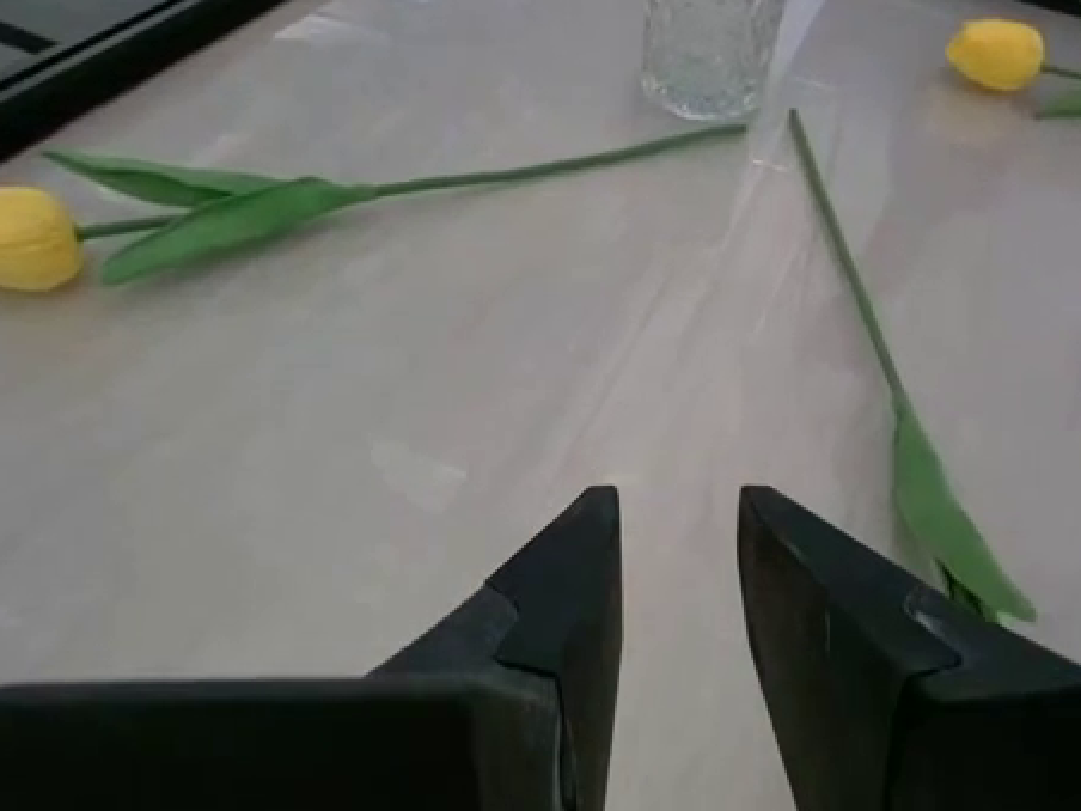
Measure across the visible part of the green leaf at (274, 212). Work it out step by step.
True size: about 9.5 cm
Opposite edges: (109, 258), (367, 187)
Size in pixels = sqrt((367 - 109)^2 + (258 - 187)^2) = 268 px
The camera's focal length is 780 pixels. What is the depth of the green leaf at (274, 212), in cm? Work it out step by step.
Distance = focal length * true size / size in pixels = 780 * 9.5 / 268 = 27.6 cm
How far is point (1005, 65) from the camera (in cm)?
41.3
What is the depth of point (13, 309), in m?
0.266
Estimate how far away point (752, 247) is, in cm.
32.6
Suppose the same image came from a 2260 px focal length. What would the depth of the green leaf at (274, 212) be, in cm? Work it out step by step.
Distance = focal length * true size / size in pixels = 2260 * 9.5 / 268 = 80.1 cm
